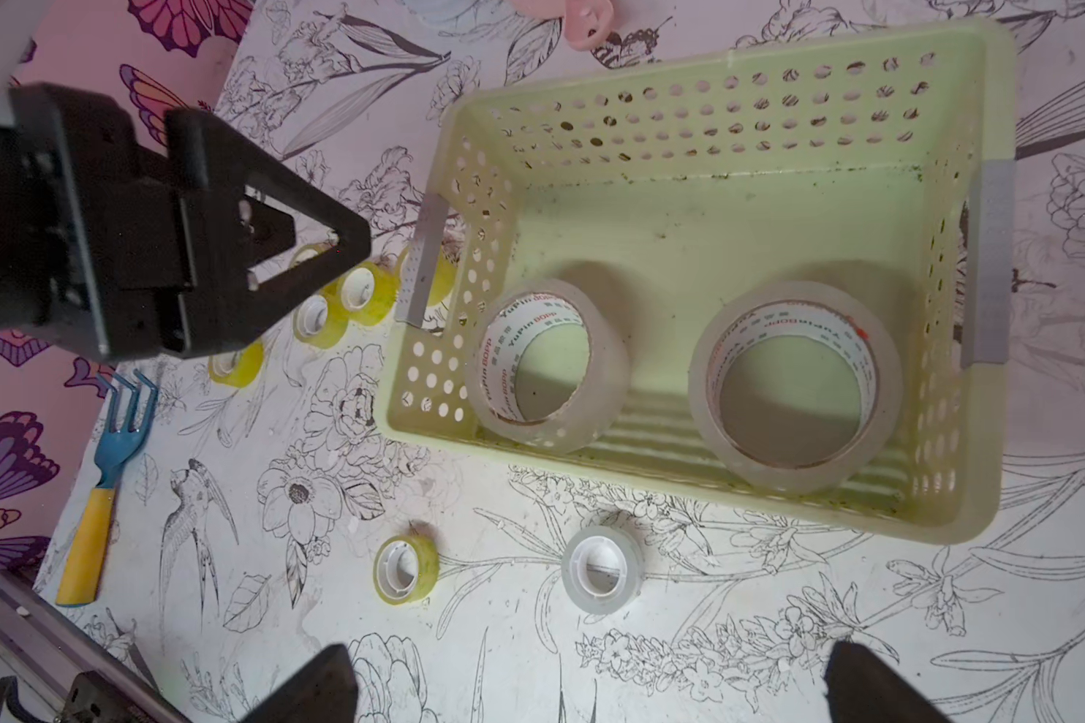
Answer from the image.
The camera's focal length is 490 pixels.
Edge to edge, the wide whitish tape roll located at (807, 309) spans 10 centimetres.
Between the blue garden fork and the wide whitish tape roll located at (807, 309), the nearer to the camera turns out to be the wide whitish tape roll.
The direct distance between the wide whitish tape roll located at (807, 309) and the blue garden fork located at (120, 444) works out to 65 centimetres.
